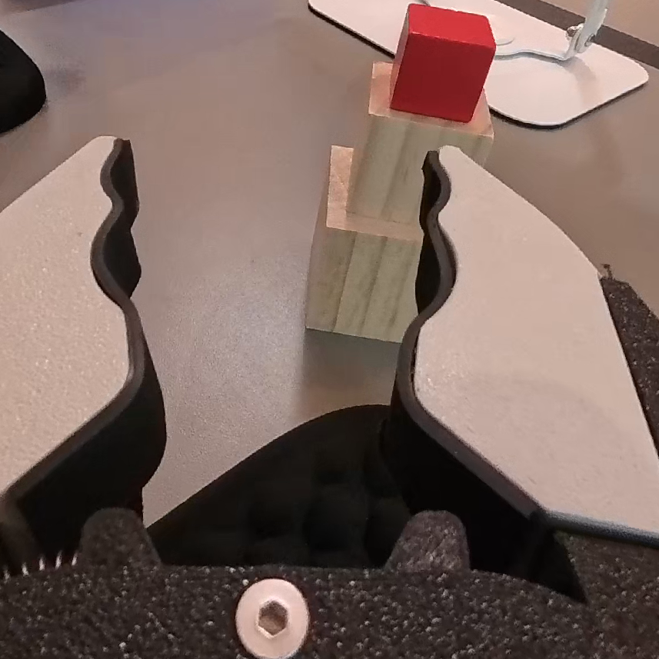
The distance from the camera to the surface at x=85, y=33 is 0.361 meters.
The distance between the lens and the surface at x=85, y=316 is 0.081 meters.
In camera coordinates, the surface at x=228, y=238 has a depth of 0.262 meters.
In this image, the depth of the surface at x=332, y=14 is roughly 0.431 meters.
The segment joining the surface at x=317, y=141 and the surface at x=228, y=238 has a length of 0.095 meters.
The surface at x=85, y=316 lies at a distance from the surface at x=628, y=183 of about 0.338 meters.
From the lens, the surface at x=317, y=141 is about 0.322 meters away.
Between the surface at x=628, y=183 and the surface at x=208, y=508, the lens is nearest to the surface at x=208, y=508.
